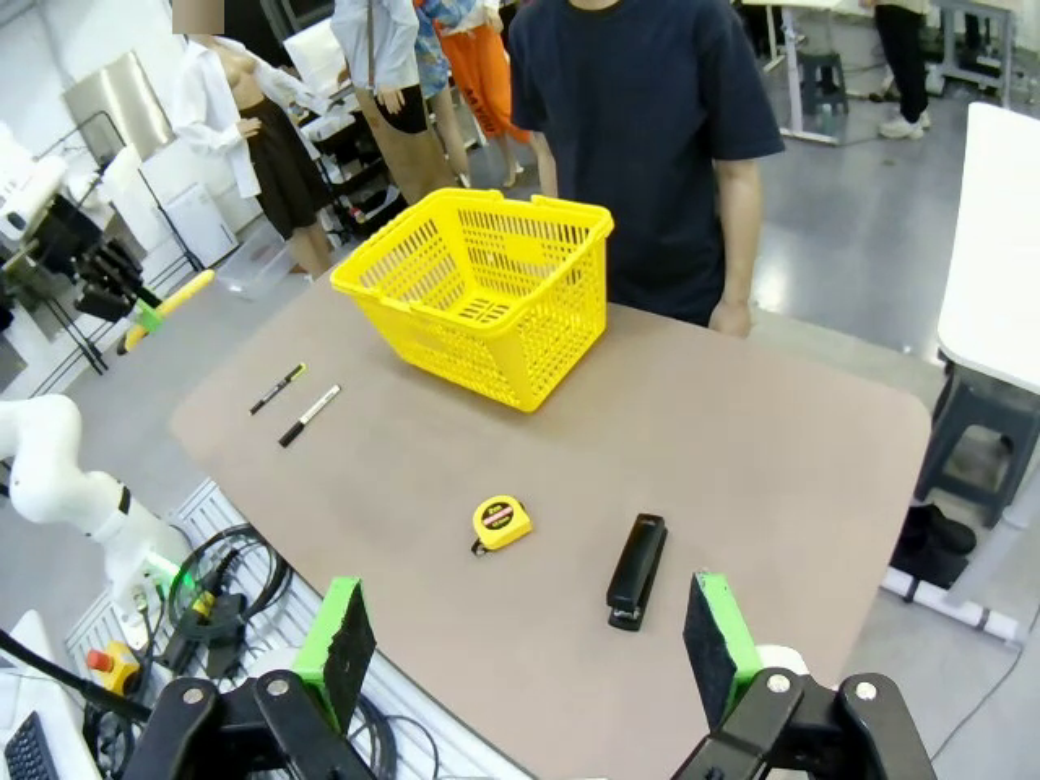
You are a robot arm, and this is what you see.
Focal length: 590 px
Measured across, the tape measure comes to 6 centimeters.
Between the marker at (294, 431) and the black stapler, the nearer to the camera turns out to be the black stapler.
